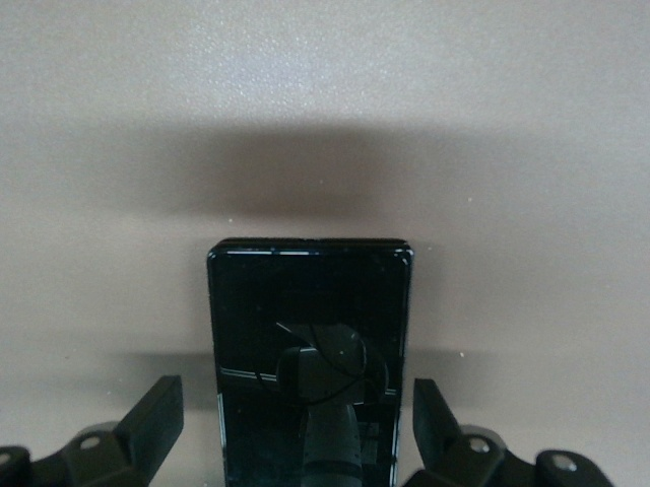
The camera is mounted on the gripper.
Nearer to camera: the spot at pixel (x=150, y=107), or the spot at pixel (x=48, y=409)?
The spot at pixel (x=150, y=107)
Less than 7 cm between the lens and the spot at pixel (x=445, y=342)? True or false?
False
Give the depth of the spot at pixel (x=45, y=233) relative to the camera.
Approx. 13.9 cm
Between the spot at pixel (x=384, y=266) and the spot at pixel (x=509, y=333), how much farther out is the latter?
Approx. 2.2 cm
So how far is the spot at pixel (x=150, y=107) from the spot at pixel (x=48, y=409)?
Approx. 13.2 cm
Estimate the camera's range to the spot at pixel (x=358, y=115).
Approx. 12.9 cm
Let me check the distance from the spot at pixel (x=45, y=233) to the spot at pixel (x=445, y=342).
Approx. 15.4 cm
